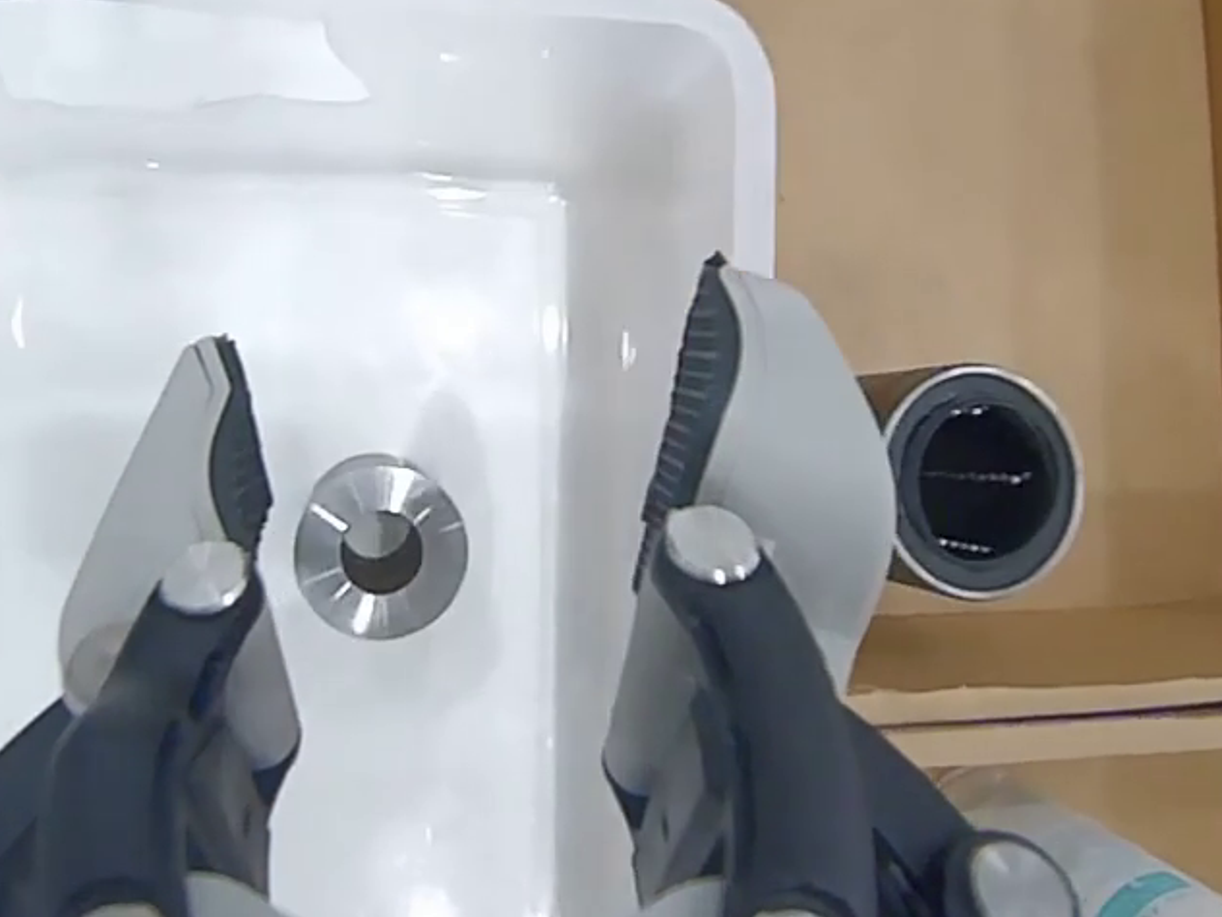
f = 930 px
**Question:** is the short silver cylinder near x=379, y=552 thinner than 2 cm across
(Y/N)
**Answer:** N.

